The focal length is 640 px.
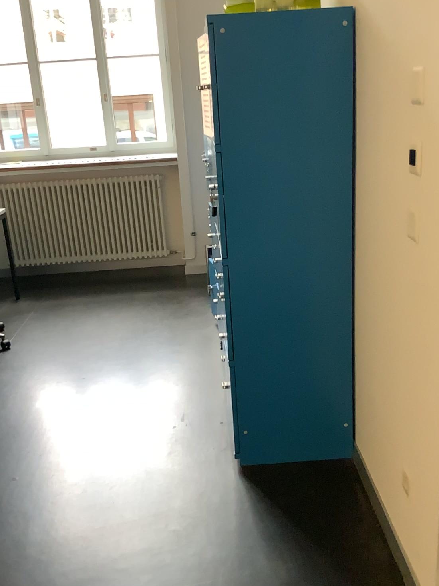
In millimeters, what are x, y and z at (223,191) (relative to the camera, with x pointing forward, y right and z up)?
(2343, 16, 374)

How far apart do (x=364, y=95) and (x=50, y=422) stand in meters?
2.11

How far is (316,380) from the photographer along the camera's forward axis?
2.57 meters

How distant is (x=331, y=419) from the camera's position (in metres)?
2.64

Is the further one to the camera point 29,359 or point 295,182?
point 29,359

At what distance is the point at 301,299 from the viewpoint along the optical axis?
246 cm

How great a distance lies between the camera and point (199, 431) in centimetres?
297

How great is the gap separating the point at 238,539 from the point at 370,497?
524 mm

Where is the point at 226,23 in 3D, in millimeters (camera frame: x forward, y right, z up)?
(2181, 26, 925)

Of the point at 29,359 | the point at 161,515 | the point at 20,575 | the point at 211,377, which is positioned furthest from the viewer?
the point at 29,359

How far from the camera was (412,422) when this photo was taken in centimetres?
181

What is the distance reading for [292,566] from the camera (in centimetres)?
209

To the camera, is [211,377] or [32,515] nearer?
[32,515]

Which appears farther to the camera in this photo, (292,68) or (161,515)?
(161,515)

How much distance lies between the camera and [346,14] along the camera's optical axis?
215 cm

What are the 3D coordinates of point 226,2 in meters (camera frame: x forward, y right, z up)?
(2.44, 0.03, 1.11)

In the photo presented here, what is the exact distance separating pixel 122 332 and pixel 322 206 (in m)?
2.25

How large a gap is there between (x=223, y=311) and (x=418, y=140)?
3.58 feet

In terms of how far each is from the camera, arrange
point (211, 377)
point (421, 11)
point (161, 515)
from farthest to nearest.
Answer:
point (211, 377) > point (161, 515) > point (421, 11)

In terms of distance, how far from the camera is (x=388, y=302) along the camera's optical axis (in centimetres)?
204

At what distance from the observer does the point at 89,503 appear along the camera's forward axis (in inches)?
98.0

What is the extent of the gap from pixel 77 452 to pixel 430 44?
2197 millimetres

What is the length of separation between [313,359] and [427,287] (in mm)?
968
